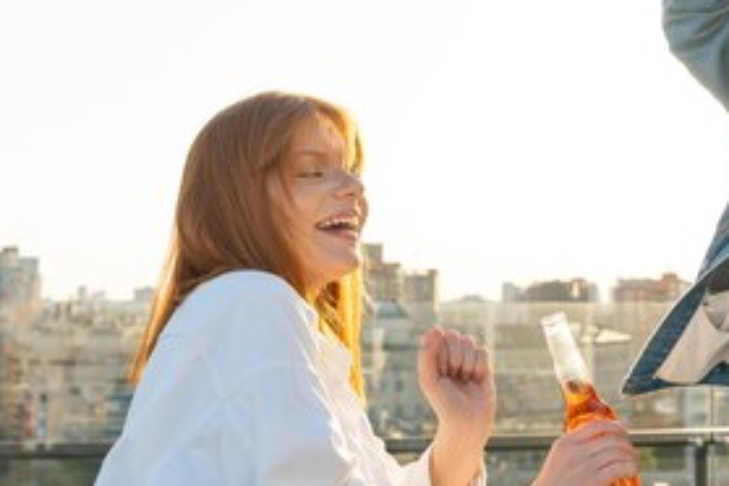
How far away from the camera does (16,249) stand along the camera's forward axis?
2518 centimetres

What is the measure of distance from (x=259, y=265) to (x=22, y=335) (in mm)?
22867

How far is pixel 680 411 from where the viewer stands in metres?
4.82

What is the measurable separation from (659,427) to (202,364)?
156 inches

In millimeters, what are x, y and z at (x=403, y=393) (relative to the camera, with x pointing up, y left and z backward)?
(-606, -165, -4712)

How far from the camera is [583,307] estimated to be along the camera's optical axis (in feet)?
15.7

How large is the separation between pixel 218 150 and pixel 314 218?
14cm

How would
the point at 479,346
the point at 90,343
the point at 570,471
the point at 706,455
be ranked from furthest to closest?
the point at 90,343 → the point at 706,455 → the point at 479,346 → the point at 570,471

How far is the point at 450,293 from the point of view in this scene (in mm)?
5452

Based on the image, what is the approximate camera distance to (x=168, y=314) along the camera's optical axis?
4.53 ft

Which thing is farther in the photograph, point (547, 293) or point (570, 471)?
point (547, 293)

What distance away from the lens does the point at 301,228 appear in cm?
138

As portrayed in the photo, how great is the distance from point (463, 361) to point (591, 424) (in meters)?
0.30

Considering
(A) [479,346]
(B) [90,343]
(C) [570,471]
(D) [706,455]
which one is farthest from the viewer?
(B) [90,343]

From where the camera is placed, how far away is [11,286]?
24.2 m

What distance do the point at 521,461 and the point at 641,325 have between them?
2.78 ft

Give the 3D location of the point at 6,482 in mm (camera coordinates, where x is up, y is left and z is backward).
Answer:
(-1725, 2558, -8949)

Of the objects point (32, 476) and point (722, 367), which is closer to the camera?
point (722, 367)

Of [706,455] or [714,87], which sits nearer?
[714,87]

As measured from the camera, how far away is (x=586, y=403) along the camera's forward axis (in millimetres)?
1499

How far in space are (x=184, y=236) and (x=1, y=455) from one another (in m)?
3.19

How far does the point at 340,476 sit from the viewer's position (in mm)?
1126

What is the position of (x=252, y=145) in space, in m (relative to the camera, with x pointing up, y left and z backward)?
(0.11, 0.13, -1.36)
